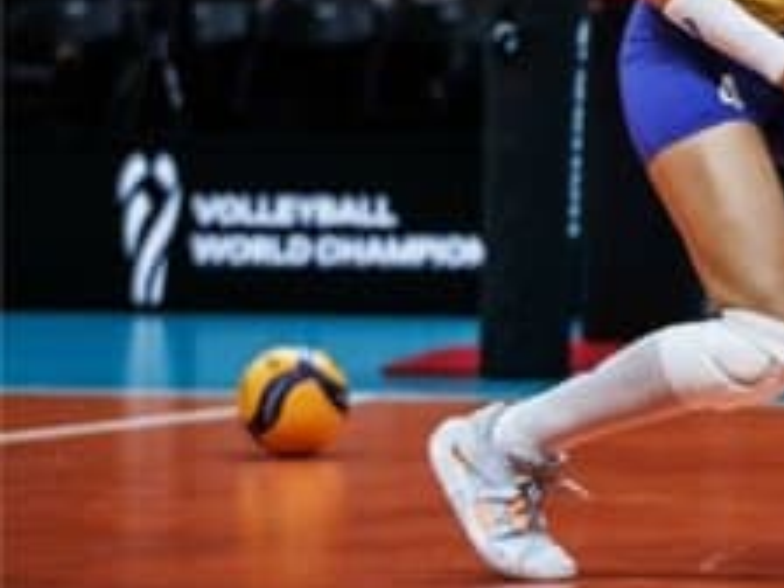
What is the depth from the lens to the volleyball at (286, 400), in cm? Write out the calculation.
Opposite edges: (236, 400), (350, 400)
Real span across the view ≈ 30.8 cm
Apparent span = 350 - 236 = 114 px
Focal length ≈ 4070 px
Depth = focal length * real span / apparent span = 4070 * 30.8 / 114 = 1099.6 cm
